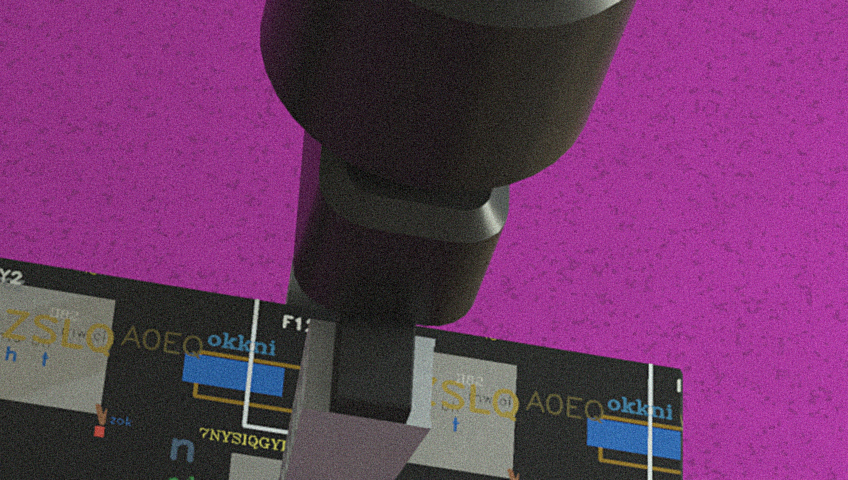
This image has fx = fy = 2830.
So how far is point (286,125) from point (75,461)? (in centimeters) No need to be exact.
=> 142 centimetres
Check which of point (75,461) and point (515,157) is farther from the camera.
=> point (75,461)
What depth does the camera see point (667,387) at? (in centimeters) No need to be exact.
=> 65 centimetres
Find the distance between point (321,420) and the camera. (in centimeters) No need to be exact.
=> 54 centimetres
